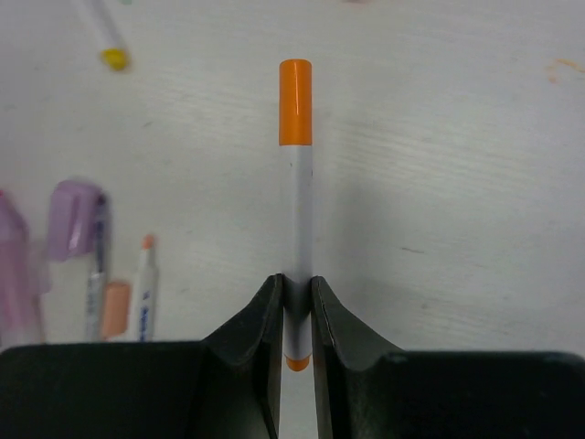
<question>What's the range from the camera to the surface at (277, 300)? In cm, please. No need to be exact.</question>
<answer>11 cm</answer>
<question>How far is it from the surface at (493, 217) over to the surface at (318, 140)? In cm, please. No need to be exact.</question>
<answer>9 cm</answer>
<question>Let me know the depth of the surface at (366, 93). In cm, please. No need to be exact.</question>
<answer>18 cm</answer>
<question>How far does the camera sit from the surface at (318, 140)? In cm, please. No need to be exact.</question>
<answer>19 cm</answer>
